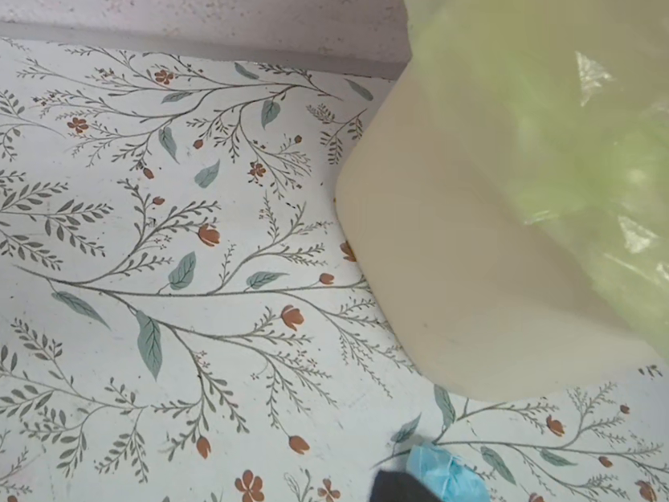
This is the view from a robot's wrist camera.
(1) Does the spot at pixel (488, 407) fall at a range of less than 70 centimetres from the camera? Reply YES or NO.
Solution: YES
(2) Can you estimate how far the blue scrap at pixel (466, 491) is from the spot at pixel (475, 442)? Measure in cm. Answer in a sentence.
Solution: Taking depth into account, the spot at pixel (475, 442) and the blue scrap at pixel (466, 491) are 4.7 centimetres apart.
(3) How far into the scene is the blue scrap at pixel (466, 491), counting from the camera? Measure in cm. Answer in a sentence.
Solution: From the viewpoint of this photo, the blue scrap at pixel (466, 491) is 35.4 centimetres away.
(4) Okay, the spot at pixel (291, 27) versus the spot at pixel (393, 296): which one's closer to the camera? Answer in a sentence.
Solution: The spot at pixel (291, 27) and the spot at pixel (393, 296) differ in depth, and the closer of them is the spot at pixel (393, 296).
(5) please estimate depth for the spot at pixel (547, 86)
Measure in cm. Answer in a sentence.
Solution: The distance from the camera to the spot at pixel (547, 86) is 24.3 centimetres.
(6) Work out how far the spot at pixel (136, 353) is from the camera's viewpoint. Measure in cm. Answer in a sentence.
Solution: The distance between the lens and the spot at pixel (136, 353) is 31.6 centimetres.
